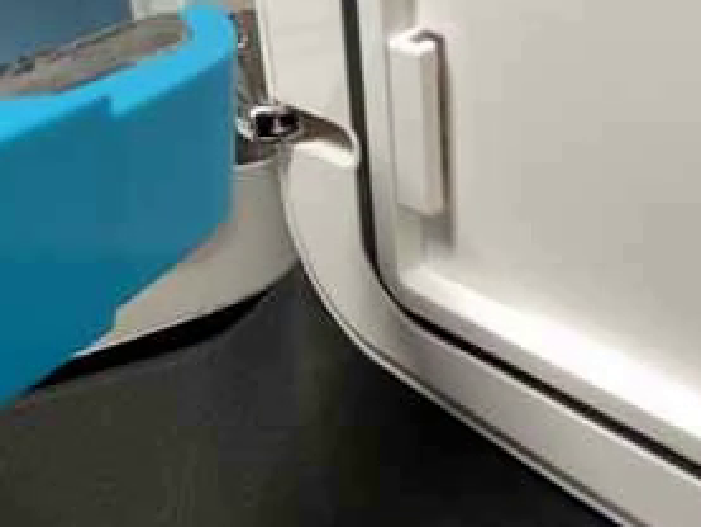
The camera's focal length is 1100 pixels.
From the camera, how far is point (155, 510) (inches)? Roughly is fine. about 9 inches
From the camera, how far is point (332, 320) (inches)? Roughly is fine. about 10 inches
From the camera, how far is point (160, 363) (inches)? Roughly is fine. about 10 inches
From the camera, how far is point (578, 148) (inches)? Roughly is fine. about 7 inches
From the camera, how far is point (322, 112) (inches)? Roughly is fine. about 8 inches
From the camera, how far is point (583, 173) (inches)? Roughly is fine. about 7 inches
